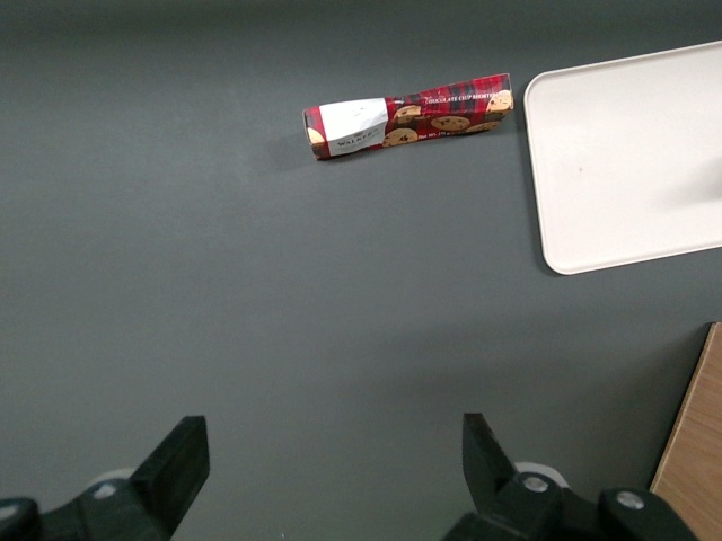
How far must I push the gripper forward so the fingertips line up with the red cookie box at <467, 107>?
To be level with the red cookie box at <467, 107>, the gripper must still advance 36.2cm.
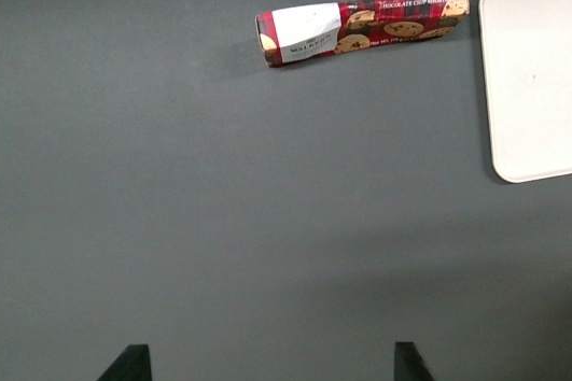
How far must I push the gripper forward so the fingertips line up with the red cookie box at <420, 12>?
To be level with the red cookie box at <420, 12>, the gripper must still advance 33.3cm.
